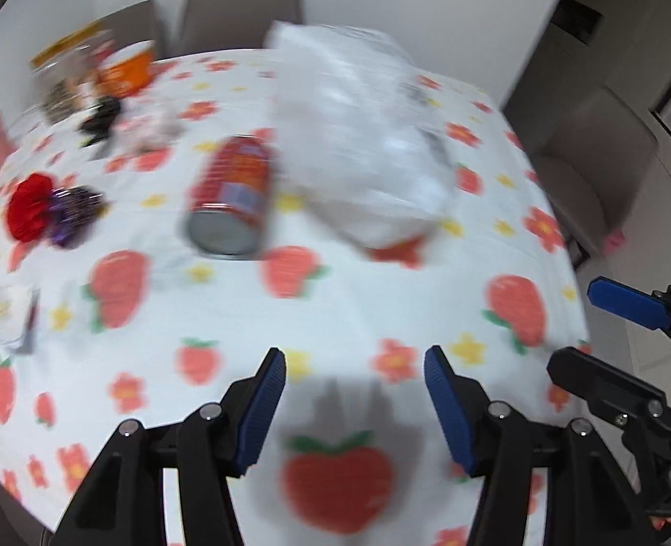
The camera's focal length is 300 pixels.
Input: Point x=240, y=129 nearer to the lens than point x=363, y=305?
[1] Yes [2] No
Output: 2
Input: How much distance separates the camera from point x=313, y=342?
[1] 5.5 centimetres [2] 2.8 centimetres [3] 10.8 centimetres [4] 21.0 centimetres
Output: 4
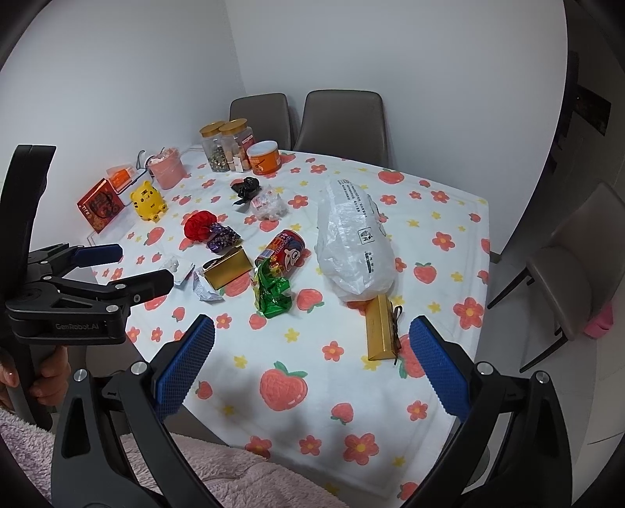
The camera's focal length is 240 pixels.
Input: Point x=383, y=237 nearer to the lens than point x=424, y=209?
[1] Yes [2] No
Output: 1
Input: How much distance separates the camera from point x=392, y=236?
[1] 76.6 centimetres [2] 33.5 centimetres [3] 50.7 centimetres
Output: 3
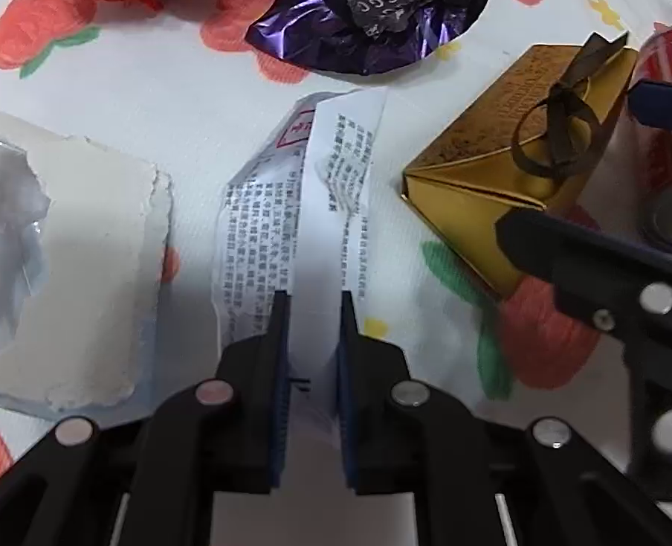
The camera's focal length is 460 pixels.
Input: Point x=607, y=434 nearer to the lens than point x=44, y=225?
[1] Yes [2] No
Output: 2
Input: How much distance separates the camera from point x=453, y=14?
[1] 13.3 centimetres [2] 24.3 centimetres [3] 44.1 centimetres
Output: 1
